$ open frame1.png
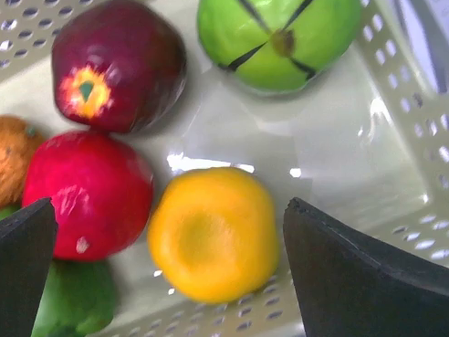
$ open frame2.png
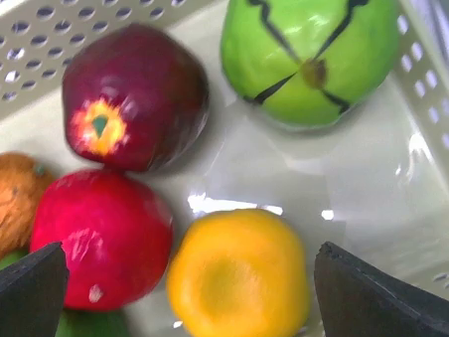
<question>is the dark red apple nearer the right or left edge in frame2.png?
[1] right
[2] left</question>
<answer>[2] left</answer>
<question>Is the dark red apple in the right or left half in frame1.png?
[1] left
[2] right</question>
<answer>[1] left</answer>
